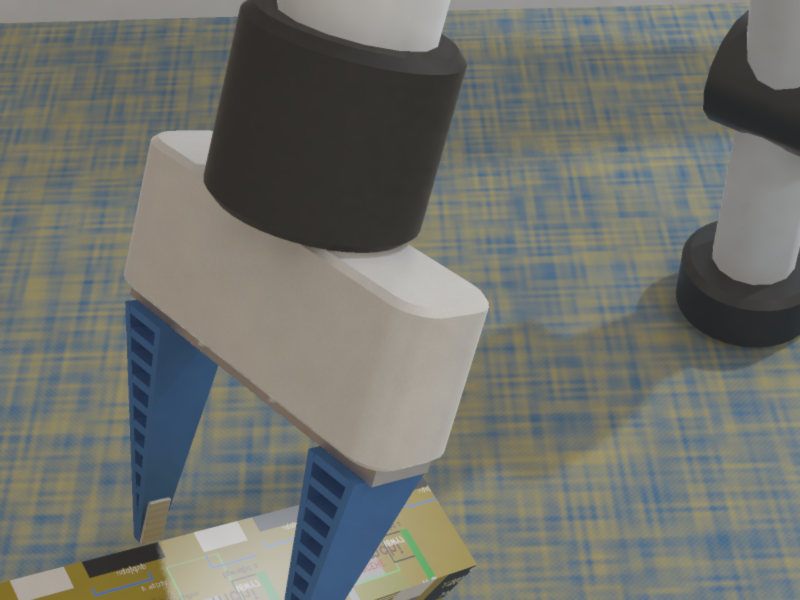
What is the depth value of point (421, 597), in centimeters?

roughly 48.1cm

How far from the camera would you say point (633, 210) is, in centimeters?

roughly 85.9cm

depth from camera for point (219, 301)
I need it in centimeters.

roughly 40.9cm

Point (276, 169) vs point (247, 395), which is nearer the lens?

point (276, 169)

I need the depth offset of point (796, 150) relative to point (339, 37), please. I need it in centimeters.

roughly 32.5cm

